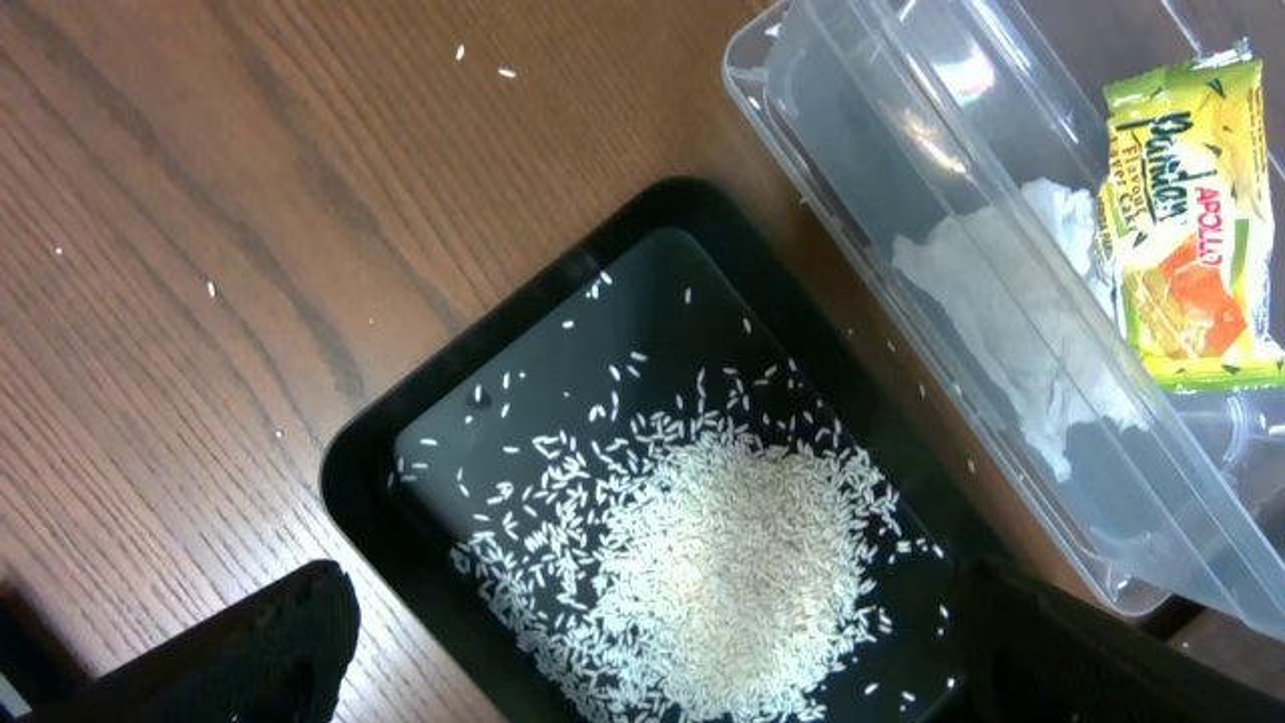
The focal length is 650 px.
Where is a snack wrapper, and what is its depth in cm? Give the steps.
Location: (1185, 201)
Edge pixels: (1172, 66), (1197, 388)
Size in the image = sqrt((1197 - 1172)^2 + (388 - 66)^2) = 323 px
Real size ≈ 13.0 cm
Distance from the camera = focal length * real size / size in the image = 650 * 13.0 / 323 = 26.2 cm
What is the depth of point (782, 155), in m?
0.29
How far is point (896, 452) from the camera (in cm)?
29.3
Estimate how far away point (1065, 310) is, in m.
0.21
